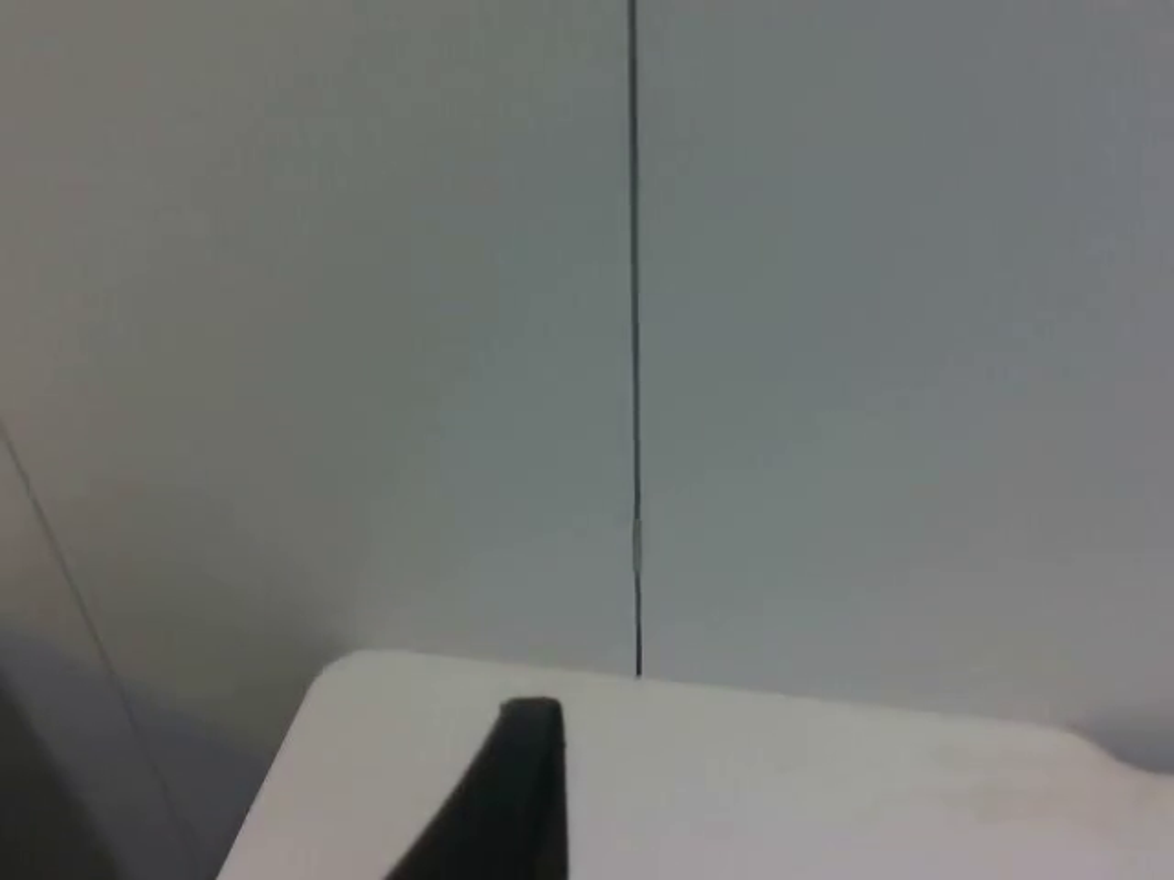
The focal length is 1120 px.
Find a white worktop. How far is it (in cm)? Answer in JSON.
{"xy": [828, 781], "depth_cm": 69.1}
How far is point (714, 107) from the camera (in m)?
0.496
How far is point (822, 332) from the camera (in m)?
0.562
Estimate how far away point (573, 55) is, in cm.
49.1
